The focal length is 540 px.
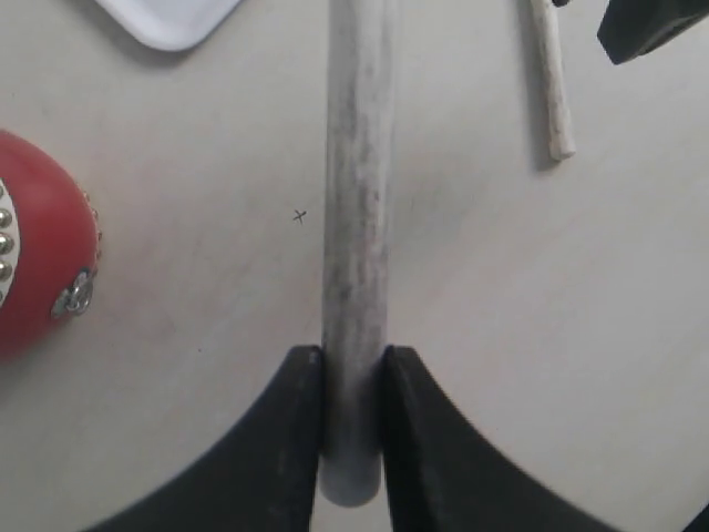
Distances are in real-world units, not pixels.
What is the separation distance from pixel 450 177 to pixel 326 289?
9.86 inches

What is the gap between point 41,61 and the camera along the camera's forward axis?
0.35 m

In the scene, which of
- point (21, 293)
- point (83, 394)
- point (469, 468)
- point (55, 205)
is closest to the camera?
point (469, 468)

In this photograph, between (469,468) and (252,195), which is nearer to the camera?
(469,468)

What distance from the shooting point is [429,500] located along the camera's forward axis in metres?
0.07

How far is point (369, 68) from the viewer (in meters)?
0.10

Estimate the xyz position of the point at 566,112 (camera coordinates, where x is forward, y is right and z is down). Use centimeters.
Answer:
(34.5, 13.5, -8.1)

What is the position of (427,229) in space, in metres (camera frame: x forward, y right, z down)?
(0.348, 0.048, -0.007)

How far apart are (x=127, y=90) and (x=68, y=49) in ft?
0.15

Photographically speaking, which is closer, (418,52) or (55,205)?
(55,205)

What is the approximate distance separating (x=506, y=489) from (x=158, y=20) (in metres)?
0.35

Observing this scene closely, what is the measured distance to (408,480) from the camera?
0.08 meters

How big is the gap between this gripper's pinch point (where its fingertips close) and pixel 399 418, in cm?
2.8

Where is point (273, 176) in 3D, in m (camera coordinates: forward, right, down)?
(0.347, -0.051, -0.041)

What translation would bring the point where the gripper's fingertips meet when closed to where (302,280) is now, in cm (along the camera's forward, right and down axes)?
(22.7, -3.3, -0.7)

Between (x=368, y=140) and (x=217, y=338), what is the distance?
0.887 feet

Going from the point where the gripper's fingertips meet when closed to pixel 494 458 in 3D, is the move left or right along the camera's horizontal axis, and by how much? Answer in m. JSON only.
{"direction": "right", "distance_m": 0.018}

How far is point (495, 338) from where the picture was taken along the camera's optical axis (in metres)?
0.35

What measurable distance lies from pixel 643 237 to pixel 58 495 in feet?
1.32

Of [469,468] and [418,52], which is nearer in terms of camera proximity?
[469,468]

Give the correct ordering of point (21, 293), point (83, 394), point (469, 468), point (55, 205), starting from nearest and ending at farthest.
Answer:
1. point (469, 468)
2. point (21, 293)
3. point (55, 205)
4. point (83, 394)

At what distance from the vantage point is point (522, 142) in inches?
13.72

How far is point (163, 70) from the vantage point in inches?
13.66

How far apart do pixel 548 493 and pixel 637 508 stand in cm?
34.8

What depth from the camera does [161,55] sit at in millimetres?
347

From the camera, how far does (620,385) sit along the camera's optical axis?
0.35 m

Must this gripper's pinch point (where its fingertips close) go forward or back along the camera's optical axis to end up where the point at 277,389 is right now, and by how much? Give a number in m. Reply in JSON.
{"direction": "back", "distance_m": 0.025}
